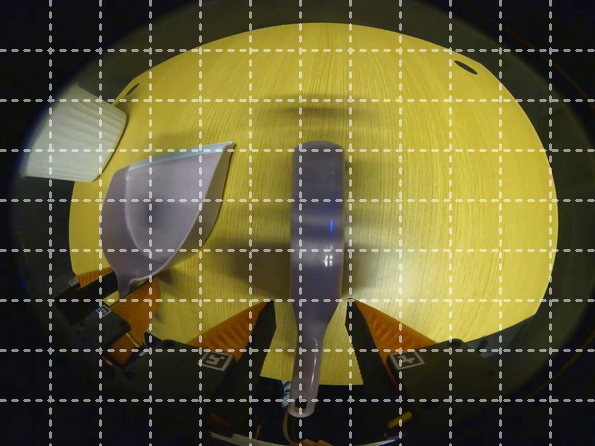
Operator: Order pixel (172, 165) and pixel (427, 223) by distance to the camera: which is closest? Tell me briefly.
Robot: Pixel (427, 223) is closest.
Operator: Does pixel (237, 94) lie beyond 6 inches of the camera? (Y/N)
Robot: Y.
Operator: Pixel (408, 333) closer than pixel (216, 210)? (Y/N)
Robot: Y.
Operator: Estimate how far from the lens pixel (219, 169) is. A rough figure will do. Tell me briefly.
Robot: About 7 inches.
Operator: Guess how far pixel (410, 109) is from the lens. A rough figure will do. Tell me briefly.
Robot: I'd say 6 inches.
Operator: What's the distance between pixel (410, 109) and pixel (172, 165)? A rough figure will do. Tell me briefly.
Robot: Just about 11 inches.
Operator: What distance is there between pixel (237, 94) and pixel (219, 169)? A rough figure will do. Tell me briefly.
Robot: Estimated: 5 inches.
